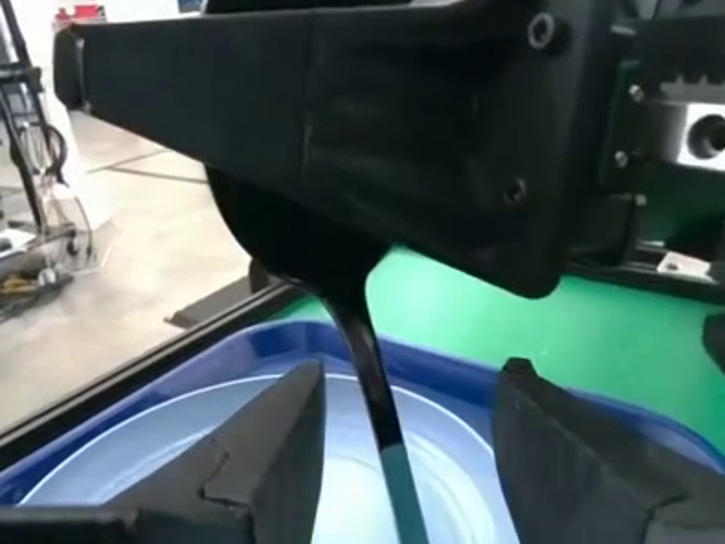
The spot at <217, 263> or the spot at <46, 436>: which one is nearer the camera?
spot at <46, 436>

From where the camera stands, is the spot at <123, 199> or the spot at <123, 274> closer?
spot at <123, 274>

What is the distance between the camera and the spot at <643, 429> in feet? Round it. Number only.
1

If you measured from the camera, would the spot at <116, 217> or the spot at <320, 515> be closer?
spot at <320, 515>

